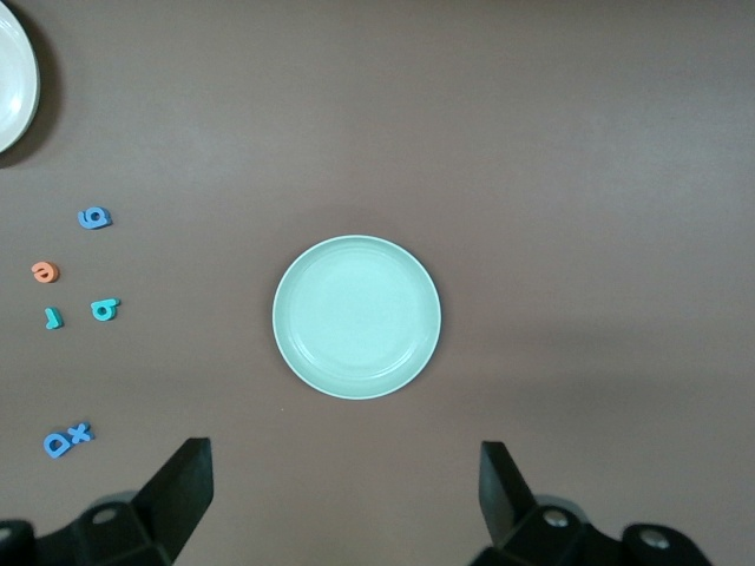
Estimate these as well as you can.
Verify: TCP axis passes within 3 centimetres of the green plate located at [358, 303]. Yep
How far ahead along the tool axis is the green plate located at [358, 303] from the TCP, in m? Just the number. 0.395
